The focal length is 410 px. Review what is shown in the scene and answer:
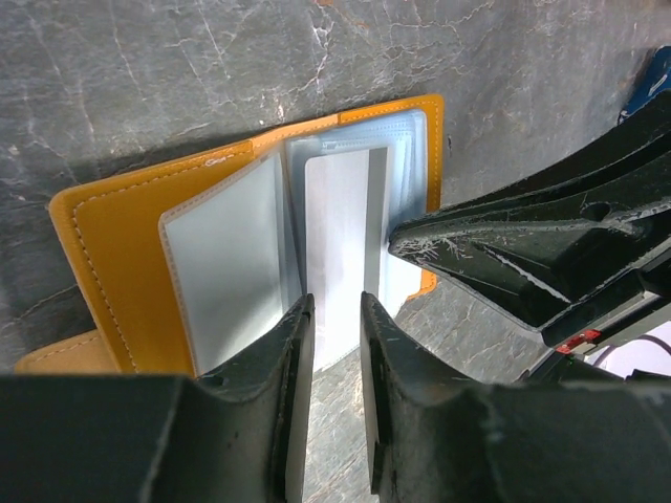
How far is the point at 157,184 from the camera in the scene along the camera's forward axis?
0.361ft

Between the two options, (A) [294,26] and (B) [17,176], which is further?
(A) [294,26]

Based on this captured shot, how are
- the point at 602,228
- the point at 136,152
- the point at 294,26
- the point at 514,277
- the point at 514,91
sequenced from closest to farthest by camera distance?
the point at 136,152, the point at 294,26, the point at 602,228, the point at 514,277, the point at 514,91

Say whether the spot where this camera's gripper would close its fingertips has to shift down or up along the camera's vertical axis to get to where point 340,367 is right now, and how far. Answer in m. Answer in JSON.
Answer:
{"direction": "down", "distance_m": 0.037}

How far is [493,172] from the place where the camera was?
0.851 ft

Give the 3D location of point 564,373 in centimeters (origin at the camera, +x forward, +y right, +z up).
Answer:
(45.2, 24.7, -13.4)

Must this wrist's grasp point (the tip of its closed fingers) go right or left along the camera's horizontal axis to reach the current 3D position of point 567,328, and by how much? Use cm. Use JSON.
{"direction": "right", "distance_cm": 10.1}

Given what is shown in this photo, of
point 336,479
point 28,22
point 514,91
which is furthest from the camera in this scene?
point 514,91

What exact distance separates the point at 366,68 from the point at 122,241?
113 millimetres

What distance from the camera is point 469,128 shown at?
22.7 centimetres

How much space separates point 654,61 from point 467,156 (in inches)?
13.85

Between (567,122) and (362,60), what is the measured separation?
0.234 meters

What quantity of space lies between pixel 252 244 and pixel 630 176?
0.448ft

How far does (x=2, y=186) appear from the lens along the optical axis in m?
0.096

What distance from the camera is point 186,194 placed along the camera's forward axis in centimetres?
11.6

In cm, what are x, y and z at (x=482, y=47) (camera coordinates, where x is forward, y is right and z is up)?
(21.6, 7.5, 10.9)

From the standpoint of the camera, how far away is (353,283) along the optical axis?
0.179m

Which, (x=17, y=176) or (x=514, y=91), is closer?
(x=17, y=176)

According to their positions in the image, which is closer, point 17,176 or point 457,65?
point 17,176

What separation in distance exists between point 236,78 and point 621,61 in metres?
0.394

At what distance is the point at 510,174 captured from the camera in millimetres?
277

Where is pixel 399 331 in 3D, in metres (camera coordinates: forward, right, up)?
(0.107, 0.015, -0.021)

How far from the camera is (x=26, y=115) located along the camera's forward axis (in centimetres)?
9.6

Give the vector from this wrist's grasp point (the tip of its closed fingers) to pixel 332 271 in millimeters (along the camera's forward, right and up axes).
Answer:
(19, -2, 12)

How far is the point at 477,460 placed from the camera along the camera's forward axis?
0.103 ft

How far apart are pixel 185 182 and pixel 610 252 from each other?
0.159 meters

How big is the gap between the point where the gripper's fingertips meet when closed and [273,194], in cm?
4.6
